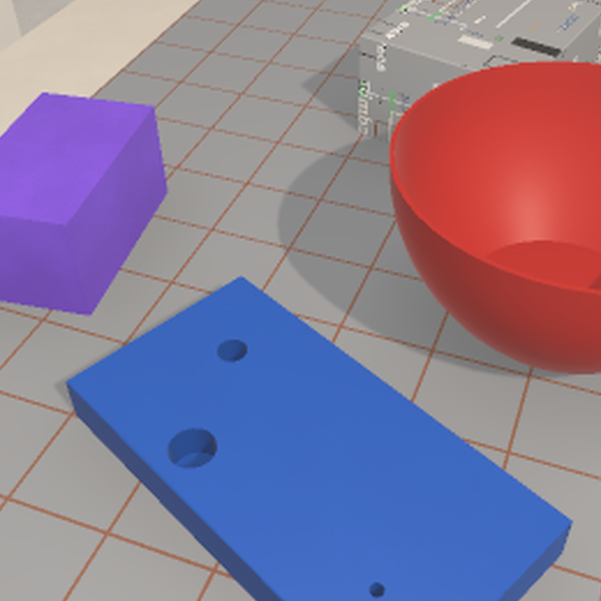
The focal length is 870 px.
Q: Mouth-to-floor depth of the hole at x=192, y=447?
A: 1.3 cm
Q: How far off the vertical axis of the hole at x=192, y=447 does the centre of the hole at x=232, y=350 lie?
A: 4.5 cm
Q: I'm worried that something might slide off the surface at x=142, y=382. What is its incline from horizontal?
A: 0°
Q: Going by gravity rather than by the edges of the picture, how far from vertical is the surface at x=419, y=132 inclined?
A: 7°
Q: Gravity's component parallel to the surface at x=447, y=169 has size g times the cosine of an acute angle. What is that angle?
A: 24°
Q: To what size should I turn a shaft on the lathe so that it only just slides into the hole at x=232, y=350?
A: 1.1 cm
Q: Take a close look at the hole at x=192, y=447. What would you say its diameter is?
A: 1.6 cm
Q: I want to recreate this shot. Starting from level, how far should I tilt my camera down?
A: 43°
